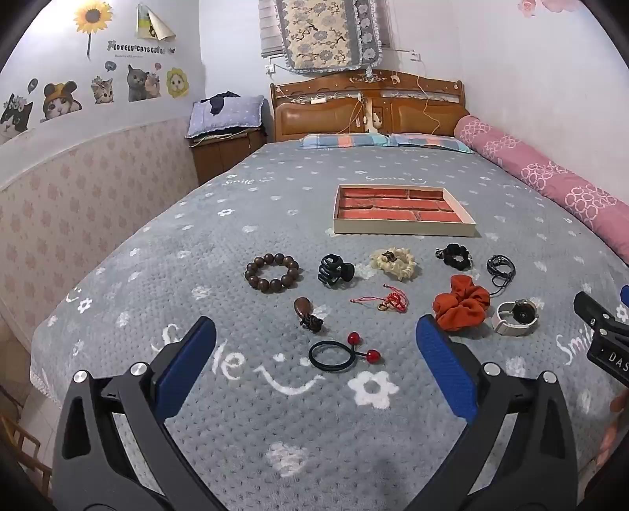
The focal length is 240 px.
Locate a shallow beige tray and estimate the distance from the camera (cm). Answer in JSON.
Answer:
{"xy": [405, 229], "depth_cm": 48.3}

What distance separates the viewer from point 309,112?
1.813 meters

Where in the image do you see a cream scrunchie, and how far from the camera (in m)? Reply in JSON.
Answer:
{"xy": [393, 262], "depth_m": 0.396}

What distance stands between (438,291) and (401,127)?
1.843m

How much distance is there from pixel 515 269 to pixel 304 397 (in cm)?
42.7

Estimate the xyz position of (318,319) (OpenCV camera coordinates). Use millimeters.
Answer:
(5, 86, 298)

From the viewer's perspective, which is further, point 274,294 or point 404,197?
point 404,197

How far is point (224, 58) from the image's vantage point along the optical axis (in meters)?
1.686

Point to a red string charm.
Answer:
(383, 302)

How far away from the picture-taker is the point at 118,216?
112.6cm

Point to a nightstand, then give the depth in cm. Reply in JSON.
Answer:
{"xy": [226, 147], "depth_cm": 179.1}

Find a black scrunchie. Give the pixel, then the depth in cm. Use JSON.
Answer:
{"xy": [456, 256], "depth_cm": 40.9}

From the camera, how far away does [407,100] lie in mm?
1673

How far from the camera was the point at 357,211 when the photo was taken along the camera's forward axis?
594 mm

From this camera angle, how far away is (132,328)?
28.9 cm

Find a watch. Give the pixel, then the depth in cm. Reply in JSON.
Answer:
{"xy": [515, 316], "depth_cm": 25.7}

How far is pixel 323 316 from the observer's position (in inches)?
12.75

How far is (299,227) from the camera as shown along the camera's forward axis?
21.58 inches

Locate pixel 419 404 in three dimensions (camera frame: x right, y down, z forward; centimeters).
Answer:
(10.8, 15.6, 19.5)

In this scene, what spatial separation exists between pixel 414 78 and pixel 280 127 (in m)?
1.283

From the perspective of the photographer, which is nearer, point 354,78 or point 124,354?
point 124,354

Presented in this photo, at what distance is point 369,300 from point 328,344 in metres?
0.100

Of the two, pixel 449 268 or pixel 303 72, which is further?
pixel 303 72
